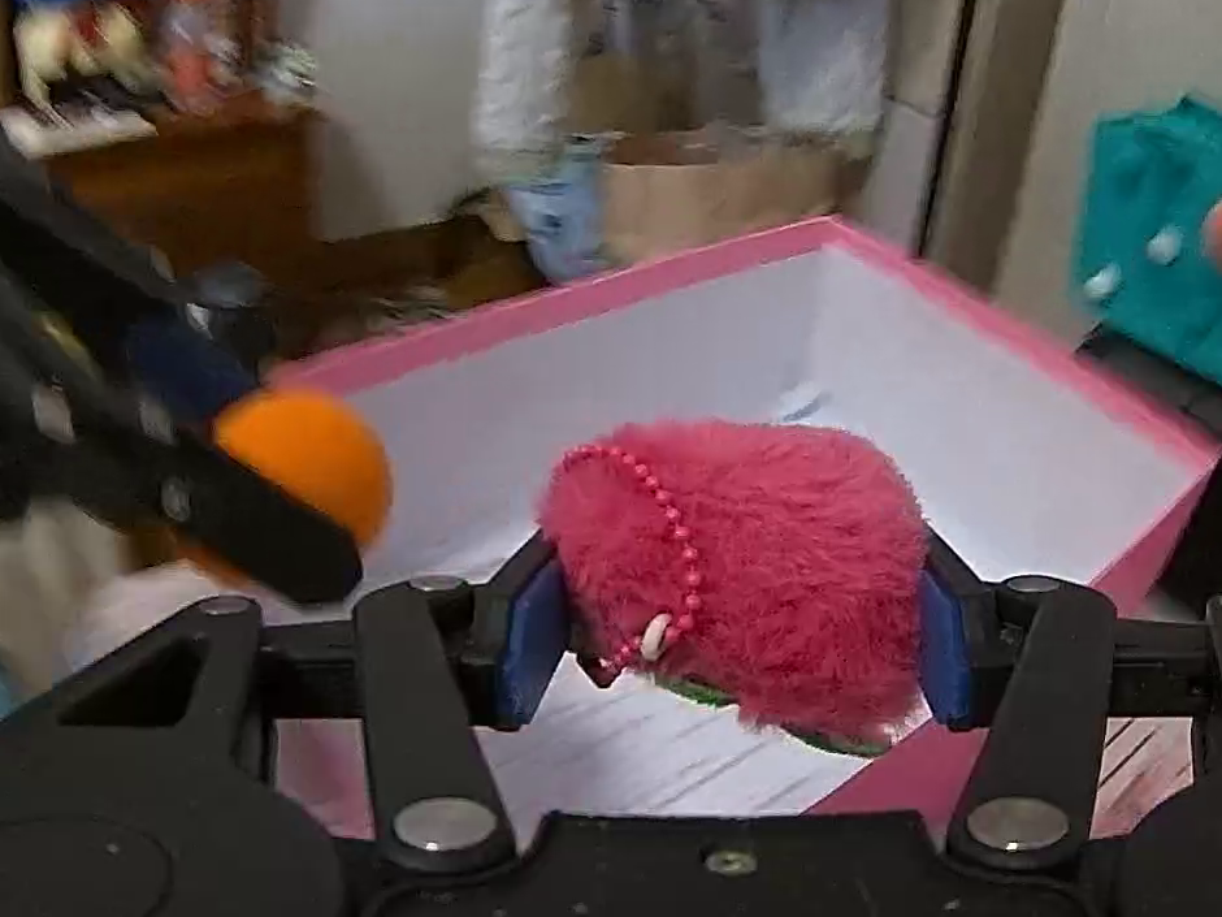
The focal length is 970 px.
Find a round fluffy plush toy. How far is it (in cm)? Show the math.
Location: (741, 559)
Edges: (722, 692), (741, 424)
Size in pixels = sqrt((741 - 722)^2 + (692 - 424)^2) = 269 px
Physical size: about 3.6 cm
Depth = focal length * physical size / size in pixels = 970 * 3.6 / 269 = 13.0 cm
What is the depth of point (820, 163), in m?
1.330
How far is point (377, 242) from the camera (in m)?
1.711
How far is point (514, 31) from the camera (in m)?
1.123
